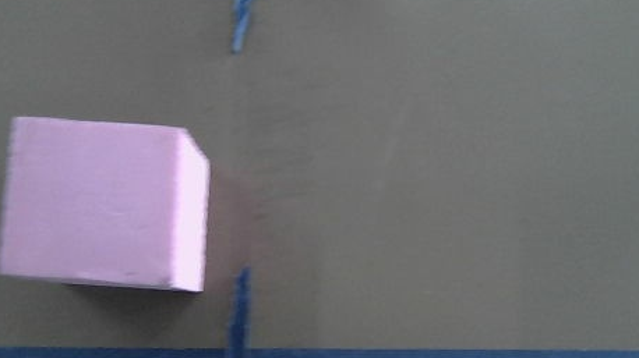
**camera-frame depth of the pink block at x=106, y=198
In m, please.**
About 0.237 m.

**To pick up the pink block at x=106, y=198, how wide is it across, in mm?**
About 78 mm.

